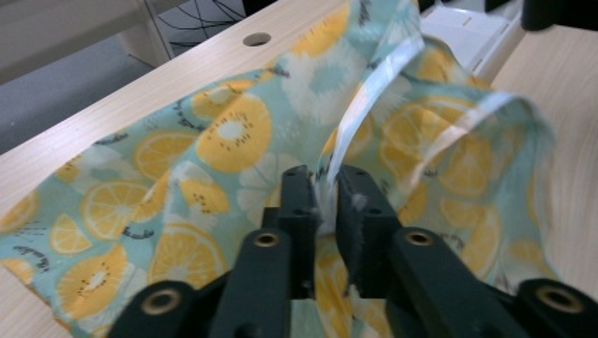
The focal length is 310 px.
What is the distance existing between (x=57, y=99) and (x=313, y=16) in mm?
1815

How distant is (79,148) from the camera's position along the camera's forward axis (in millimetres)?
383

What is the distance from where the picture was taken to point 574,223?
0.256 meters

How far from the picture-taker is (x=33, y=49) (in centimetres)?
119.0

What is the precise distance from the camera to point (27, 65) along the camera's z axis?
120.2 centimetres

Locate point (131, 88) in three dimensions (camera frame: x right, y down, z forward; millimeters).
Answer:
(-261, -127, 478)

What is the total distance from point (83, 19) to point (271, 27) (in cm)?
112.3

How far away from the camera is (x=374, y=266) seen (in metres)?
0.080

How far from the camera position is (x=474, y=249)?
0.194 metres

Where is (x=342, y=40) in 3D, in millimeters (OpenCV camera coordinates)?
(26, -76, 181)

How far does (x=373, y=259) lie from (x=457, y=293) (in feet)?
0.088

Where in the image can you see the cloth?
[212,133]

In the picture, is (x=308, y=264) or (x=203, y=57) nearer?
(x=308, y=264)

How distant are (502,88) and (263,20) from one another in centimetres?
45.1

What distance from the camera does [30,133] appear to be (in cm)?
154.1

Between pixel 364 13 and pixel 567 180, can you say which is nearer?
pixel 364 13

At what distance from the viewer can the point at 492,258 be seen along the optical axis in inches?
7.57

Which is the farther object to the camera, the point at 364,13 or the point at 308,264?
the point at 364,13
